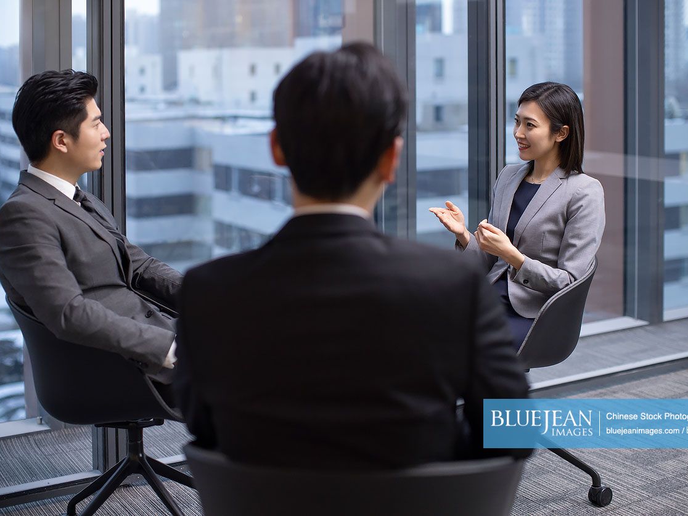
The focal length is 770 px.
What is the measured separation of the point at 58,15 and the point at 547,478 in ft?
7.97

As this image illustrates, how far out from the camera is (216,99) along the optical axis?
3.50 metres

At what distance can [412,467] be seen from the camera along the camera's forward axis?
3.53 ft

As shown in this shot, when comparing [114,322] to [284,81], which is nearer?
[284,81]

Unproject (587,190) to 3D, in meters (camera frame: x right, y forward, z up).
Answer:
(0.81, 2.56, 0.23)

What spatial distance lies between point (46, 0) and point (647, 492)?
273 cm

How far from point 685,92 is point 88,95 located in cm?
334

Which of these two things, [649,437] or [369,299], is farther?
[649,437]

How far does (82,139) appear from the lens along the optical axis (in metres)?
2.18

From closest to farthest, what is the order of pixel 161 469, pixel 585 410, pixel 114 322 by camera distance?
pixel 114 322 < pixel 161 469 < pixel 585 410

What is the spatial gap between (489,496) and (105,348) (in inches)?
47.5

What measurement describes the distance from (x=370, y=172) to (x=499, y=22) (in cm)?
264

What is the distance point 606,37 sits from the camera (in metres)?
3.98

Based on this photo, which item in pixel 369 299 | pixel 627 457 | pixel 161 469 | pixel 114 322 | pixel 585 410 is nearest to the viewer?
pixel 369 299

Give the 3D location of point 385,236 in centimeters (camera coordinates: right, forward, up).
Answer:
(6, 110, 3)

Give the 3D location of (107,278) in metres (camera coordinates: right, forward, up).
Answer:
(-0.68, 2.20, -0.06)

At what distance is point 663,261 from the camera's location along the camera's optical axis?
4.30 m

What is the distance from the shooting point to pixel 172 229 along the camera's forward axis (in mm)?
3481

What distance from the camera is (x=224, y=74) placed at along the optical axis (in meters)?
3.51

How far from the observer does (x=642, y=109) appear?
13.6 ft

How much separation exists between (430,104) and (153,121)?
124 centimetres

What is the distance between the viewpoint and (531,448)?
47.2 inches

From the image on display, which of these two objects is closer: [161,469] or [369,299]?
[369,299]
